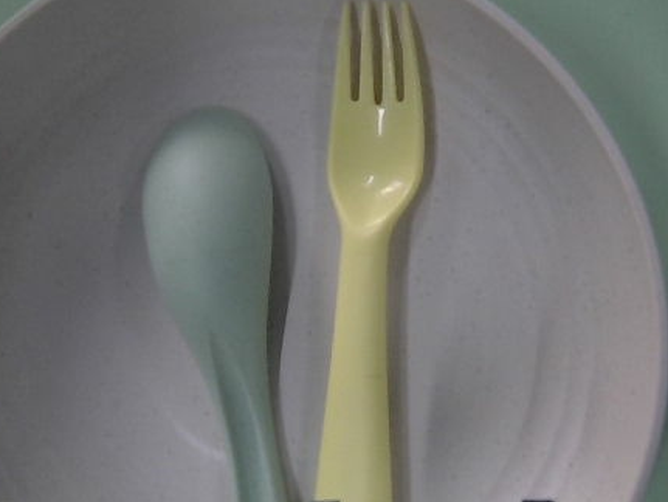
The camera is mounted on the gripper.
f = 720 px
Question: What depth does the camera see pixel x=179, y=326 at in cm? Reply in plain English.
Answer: The camera sees pixel x=179, y=326 at a depth of 19.2 cm.

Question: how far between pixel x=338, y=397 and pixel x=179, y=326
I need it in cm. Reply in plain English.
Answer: The actual distance between pixel x=338, y=397 and pixel x=179, y=326 is close to 4.6 cm.

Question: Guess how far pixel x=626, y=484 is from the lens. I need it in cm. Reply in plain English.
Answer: Seen from the camera, pixel x=626, y=484 lies at a depth of 16.1 cm.

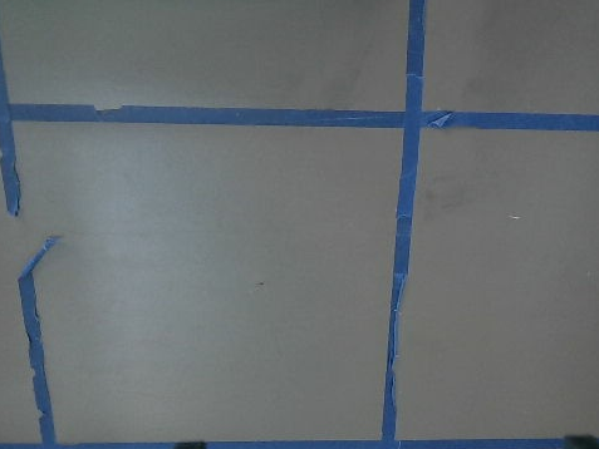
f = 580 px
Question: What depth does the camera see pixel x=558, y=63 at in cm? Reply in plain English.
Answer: The camera sees pixel x=558, y=63 at a depth of 34.4 cm.

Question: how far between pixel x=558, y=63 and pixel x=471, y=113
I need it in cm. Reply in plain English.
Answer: The actual distance between pixel x=558, y=63 and pixel x=471, y=113 is close to 5.9 cm.

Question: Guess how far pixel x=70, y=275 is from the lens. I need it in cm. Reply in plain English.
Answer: Seen from the camera, pixel x=70, y=275 lies at a depth of 38.5 cm.

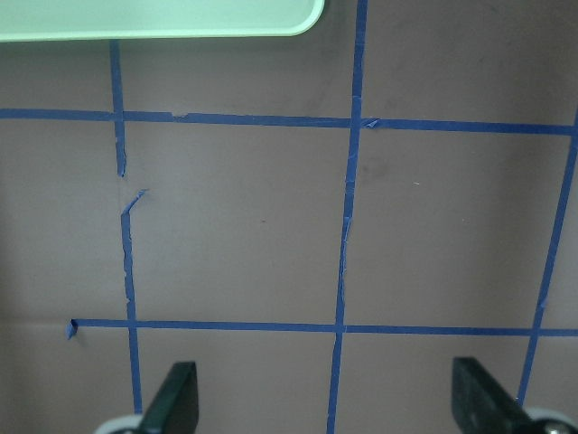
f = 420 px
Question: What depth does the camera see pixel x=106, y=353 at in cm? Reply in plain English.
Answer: The camera sees pixel x=106, y=353 at a depth of 50.0 cm.

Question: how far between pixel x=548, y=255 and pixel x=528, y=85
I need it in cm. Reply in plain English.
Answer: The actual distance between pixel x=548, y=255 and pixel x=528, y=85 is close to 19.3 cm.

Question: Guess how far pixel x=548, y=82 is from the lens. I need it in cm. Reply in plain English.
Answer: Seen from the camera, pixel x=548, y=82 lies at a depth of 42.8 cm.

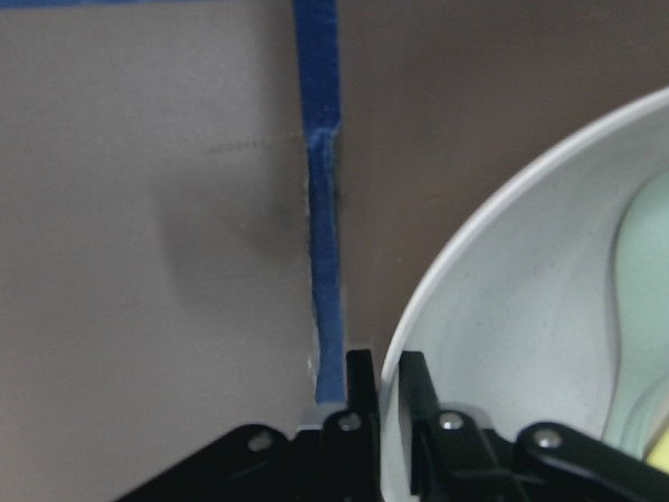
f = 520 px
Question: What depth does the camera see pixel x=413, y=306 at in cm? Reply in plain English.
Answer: The camera sees pixel x=413, y=306 at a depth of 15.9 cm.

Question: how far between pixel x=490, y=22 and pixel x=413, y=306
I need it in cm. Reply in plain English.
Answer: The actual distance between pixel x=490, y=22 and pixel x=413, y=306 is close to 8.1 cm.

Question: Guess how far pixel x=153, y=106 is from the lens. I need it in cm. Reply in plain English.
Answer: Seen from the camera, pixel x=153, y=106 lies at a depth of 13.0 cm.

